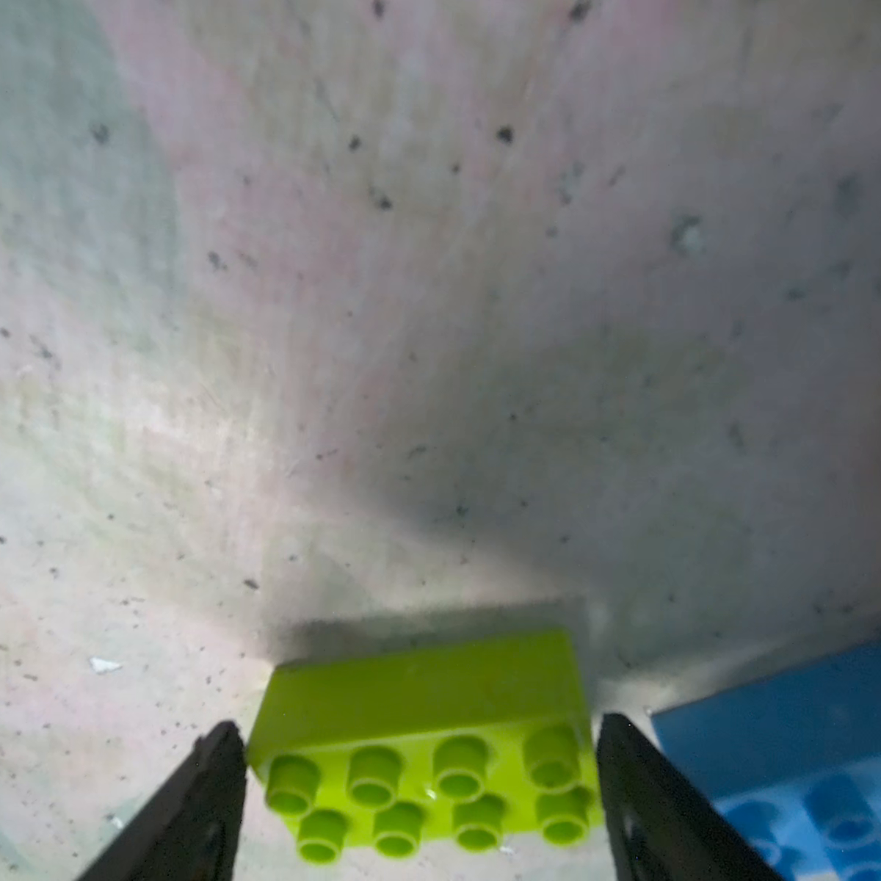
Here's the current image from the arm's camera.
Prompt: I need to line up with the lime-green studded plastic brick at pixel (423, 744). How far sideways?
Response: 0.1 inches right

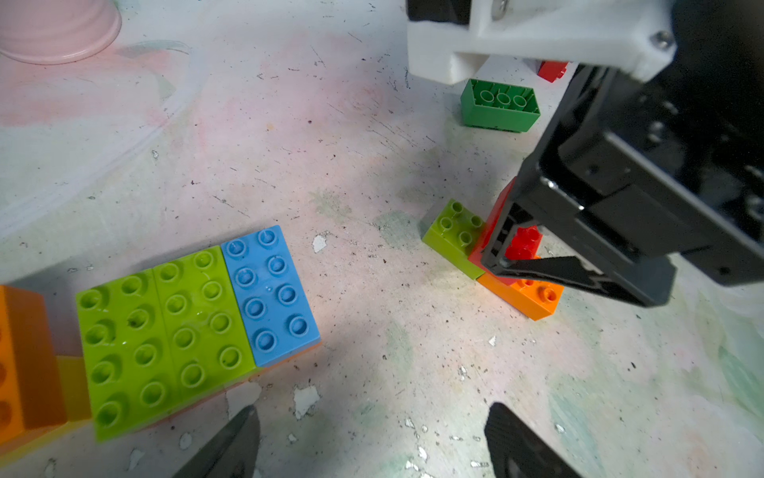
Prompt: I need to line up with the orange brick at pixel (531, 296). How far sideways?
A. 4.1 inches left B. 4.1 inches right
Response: B

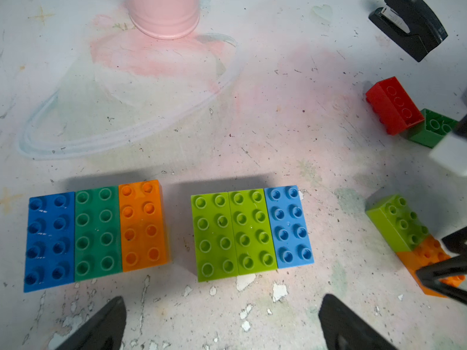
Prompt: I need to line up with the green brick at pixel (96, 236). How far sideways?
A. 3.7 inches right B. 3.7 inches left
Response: B

